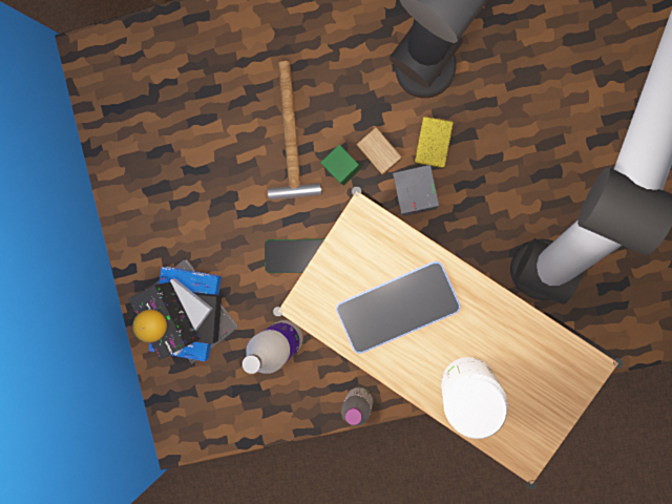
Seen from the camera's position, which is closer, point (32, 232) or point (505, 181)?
point (32, 232)

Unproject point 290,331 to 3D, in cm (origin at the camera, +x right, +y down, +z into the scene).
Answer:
(-9.1, 15.7, 139.6)

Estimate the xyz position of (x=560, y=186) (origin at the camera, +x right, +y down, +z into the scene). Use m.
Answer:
(0.449, -0.132, 1.409)

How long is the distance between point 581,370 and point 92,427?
0.87m

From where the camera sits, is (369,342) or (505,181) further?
(505,181)

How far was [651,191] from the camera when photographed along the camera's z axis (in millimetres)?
950

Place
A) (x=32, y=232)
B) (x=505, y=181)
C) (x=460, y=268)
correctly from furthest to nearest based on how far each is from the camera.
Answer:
(x=505, y=181) > (x=32, y=232) > (x=460, y=268)

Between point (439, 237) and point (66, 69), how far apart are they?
2.891 ft

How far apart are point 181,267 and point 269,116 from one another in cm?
36.9

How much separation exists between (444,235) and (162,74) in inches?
27.17

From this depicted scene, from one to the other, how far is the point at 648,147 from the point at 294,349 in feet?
2.43

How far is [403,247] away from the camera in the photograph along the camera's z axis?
3.038ft

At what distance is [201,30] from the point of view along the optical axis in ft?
4.88

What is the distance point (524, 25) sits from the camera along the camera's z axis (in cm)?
140.9

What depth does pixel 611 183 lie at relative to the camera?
94.8 cm

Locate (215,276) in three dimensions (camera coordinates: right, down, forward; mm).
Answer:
(-252, 52, 1472)

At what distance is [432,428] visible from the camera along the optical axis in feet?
7.42

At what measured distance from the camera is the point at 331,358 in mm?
1474

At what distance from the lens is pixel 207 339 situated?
1415 mm

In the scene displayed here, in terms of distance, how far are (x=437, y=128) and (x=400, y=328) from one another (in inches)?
23.71

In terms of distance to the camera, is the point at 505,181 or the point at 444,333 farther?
the point at 505,181

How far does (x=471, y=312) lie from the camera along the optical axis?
0.92m

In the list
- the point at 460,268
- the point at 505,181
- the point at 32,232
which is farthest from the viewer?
the point at 505,181
